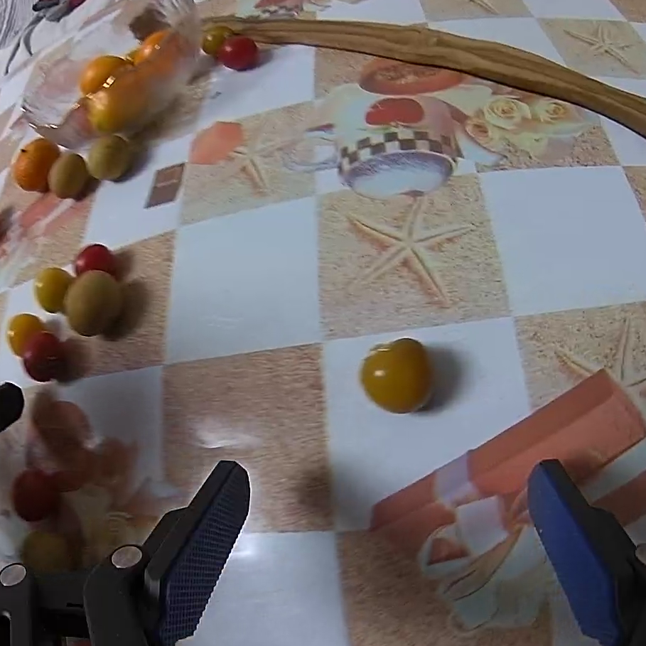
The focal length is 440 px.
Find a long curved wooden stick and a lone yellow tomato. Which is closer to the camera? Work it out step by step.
Long curved wooden stick: pixel (540, 74), depth ≈ 16.6 cm
Lone yellow tomato: pixel (396, 374), depth ≈ 12.5 cm
Depths: 12.5 < 16.6
Answer: lone yellow tomato
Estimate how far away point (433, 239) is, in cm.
15.7
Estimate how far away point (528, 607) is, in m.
0.117
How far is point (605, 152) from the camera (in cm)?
16.1
